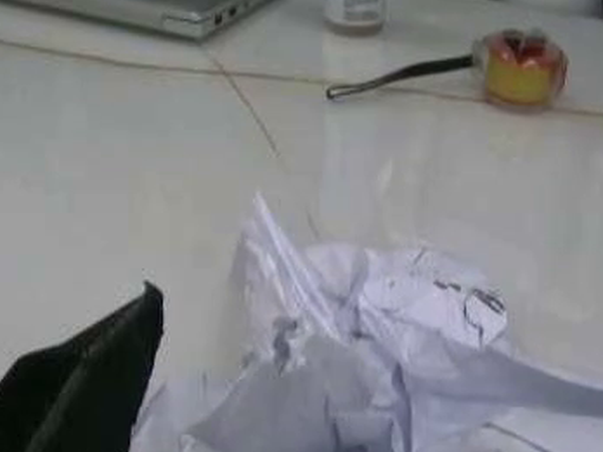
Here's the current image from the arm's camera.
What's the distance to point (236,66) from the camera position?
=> roughly 425 millimeters
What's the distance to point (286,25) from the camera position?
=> roughly 500 millimeters
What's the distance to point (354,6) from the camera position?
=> roughly 474 millimeters
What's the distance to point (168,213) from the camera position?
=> roughly 279 millimeters
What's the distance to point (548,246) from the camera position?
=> roughly 260 millimeters
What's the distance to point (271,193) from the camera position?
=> roughly 293 millimeters
